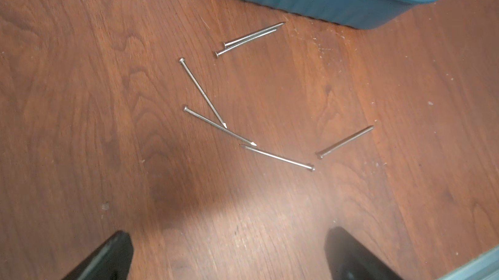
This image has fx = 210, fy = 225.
the nail at column 181, row 60 side relative to gripper (left/right): left
jaw tips to the nail at column 181, row 60 forward along the gripper's pointing direction: 5.4 in
